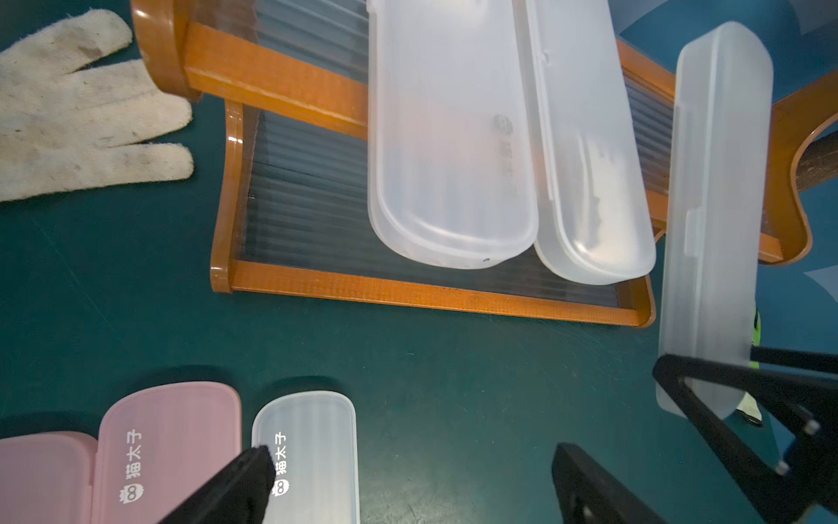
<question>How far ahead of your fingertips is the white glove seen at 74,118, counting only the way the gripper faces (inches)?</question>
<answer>6.7</answer>
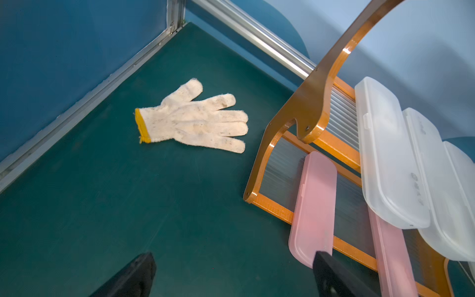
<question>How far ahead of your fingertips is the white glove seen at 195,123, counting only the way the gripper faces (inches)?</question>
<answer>9.3</answer>
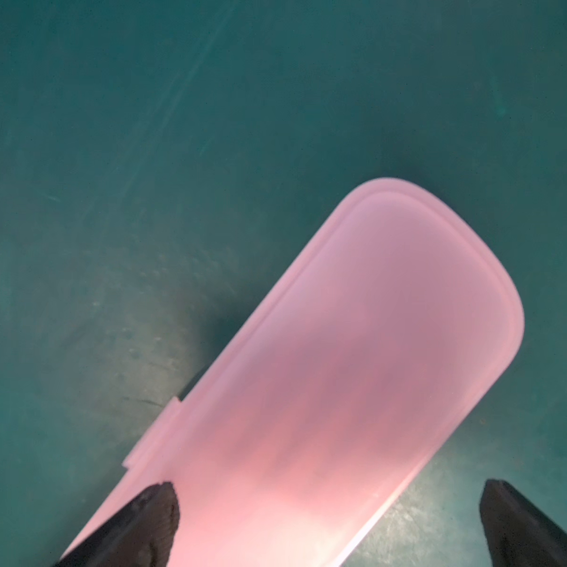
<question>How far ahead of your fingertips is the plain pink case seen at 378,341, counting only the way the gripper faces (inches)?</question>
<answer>1.2</answer>
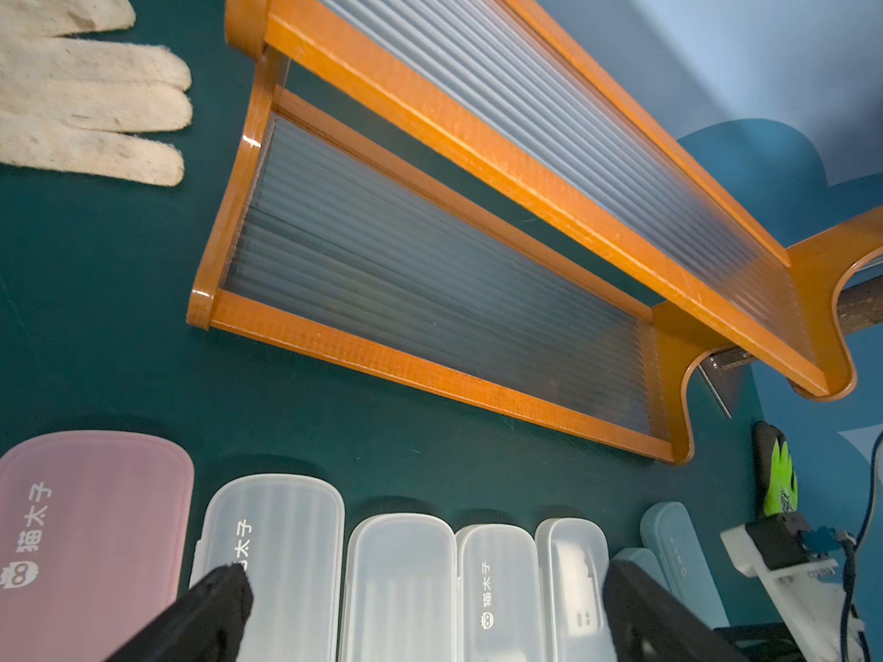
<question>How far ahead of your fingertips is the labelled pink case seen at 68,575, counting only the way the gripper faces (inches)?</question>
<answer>1.5</answer>
